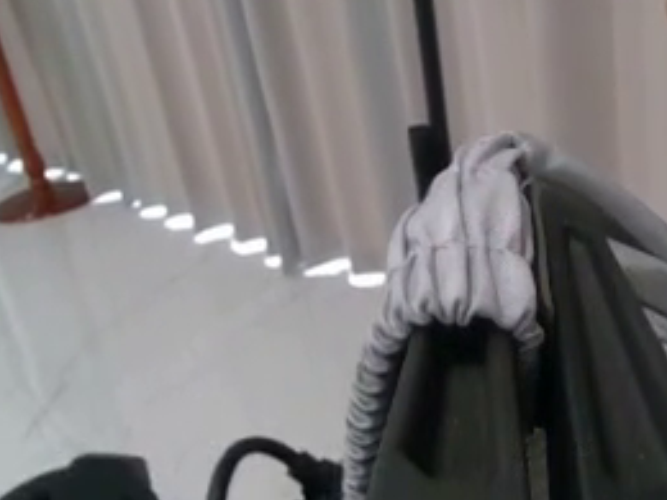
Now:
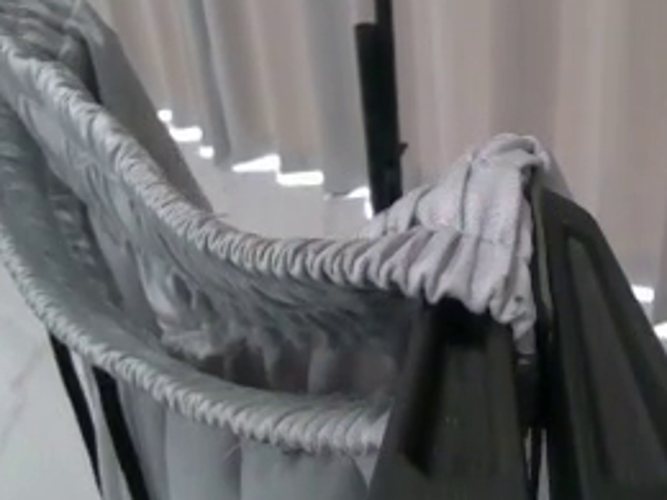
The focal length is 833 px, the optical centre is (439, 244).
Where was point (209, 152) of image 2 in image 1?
[276, 261]
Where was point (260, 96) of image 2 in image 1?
[321, 202]
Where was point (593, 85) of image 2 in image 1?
[660, 169]
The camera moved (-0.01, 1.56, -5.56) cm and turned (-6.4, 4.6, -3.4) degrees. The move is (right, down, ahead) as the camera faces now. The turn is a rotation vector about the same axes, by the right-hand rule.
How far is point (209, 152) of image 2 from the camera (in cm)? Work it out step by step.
Match in image 1: (276, 261)
Lens distortion: small
Without the rotation = (276, 261) rotated by (6.4, -4.6, 3.4) degrees = (206, 155)
Disparity in x = 206 - 209 = -3 px, too small to triangulate
Estimated depth ≈ 236.0 cm
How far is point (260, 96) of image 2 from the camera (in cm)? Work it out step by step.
Match in image 1: (321, 202)
Lens distortion: small
Without the rotation = (321, 202) rotated by (6.4, -4.6, 3.4) degrees = (255, 97)
Disparity in x = 255 - 260 = -5 px, too small to triangulate
Estimated depth ≈ 221.8 cm
